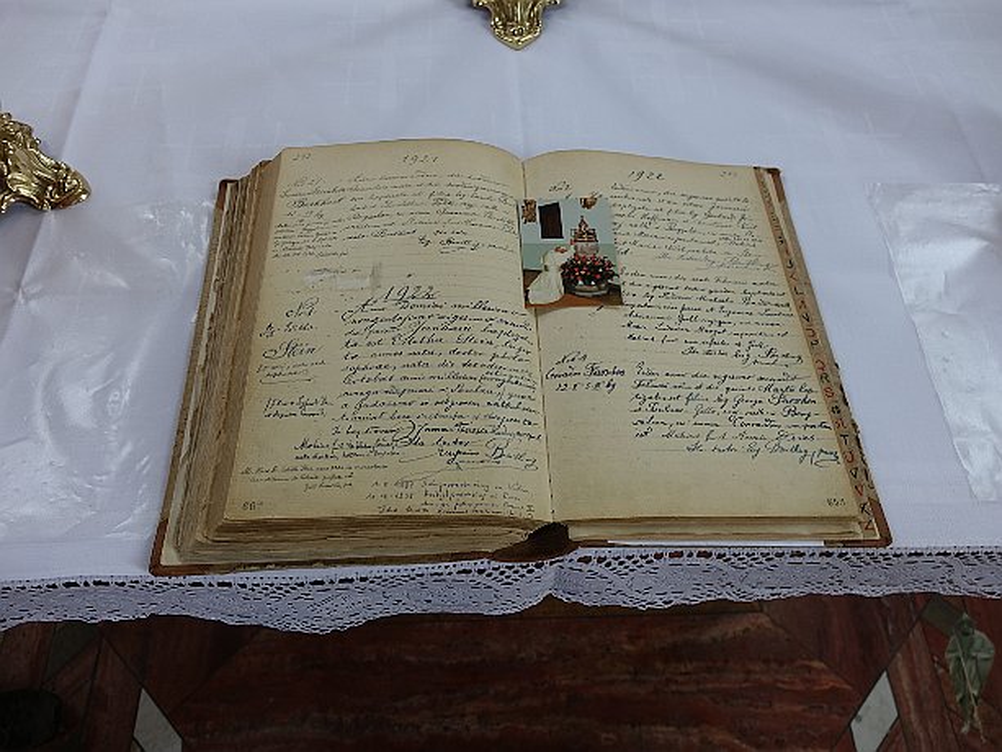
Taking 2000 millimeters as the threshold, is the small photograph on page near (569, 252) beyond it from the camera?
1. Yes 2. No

2

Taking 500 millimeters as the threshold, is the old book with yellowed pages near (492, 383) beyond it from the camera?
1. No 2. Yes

2

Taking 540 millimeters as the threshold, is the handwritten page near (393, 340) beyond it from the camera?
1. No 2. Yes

2

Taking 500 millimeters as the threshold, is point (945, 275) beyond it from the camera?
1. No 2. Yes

2

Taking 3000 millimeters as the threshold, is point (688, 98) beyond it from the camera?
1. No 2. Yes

1

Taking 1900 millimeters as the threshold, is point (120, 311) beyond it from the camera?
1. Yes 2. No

2

